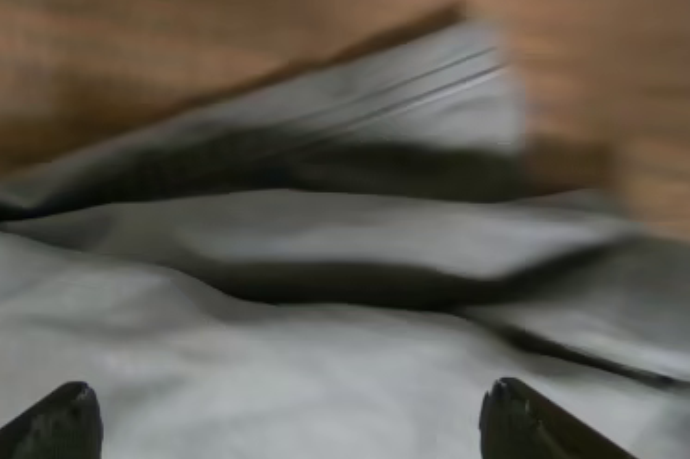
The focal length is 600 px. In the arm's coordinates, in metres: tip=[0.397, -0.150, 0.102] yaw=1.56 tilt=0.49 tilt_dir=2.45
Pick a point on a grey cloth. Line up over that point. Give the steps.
Grey cloth: pixel (291, 265)
Going straight down, the gripper lands at: (187, 279)
Offset right in the picture ≈ 0.036 m
Offset up in the picture ≈ 0.002 m
Picture right, in the arm's axes = (cos(yaw), sin(yaw)) = (cos(1.56), sin(1.56)) = (0.011, 1.000)
Picture up, in the arm's axes = (-sin(yaw), cos(yaw)) = (-1.000, 0.011)
Move = offset right × picture right + offset up × picture up = 0.036 × (0.011, 1.000) + 0.002 × (-1.000, 0.011) = (-0.002, 0.036) m
Goal = tip + move = (0.397, -0.150) + (-0.002, 0.036) = (0.395, -0.114) m
Distance to move = √((-0.002)² + 0.036²) = 0.036 m
Lined up before the move (within 0.02 m)? 0.036 ≥ 0.02, so no
